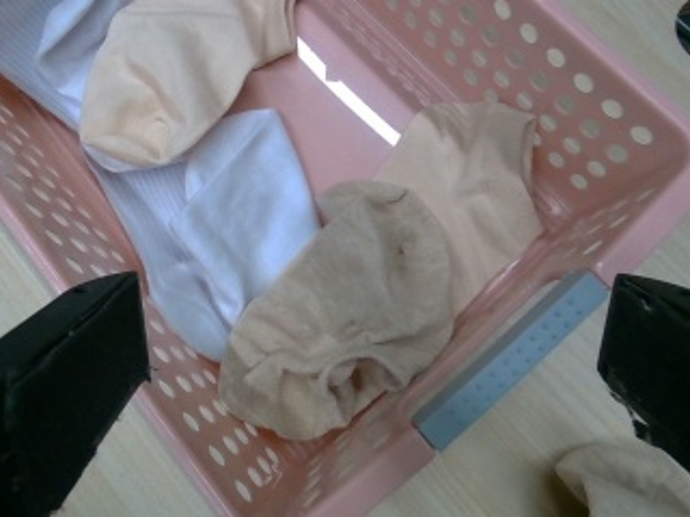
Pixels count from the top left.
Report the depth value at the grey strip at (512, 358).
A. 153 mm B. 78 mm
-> A. 153 mm
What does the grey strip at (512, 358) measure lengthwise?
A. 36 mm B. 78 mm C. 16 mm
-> B. 78 mm
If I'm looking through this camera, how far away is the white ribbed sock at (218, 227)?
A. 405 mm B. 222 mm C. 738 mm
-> B. 222 mm
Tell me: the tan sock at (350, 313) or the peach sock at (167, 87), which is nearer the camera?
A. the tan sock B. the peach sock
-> A. the tan sock
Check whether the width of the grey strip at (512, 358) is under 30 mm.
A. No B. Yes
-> B. Yes
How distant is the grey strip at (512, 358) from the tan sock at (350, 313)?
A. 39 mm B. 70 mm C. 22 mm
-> B. 70 mm
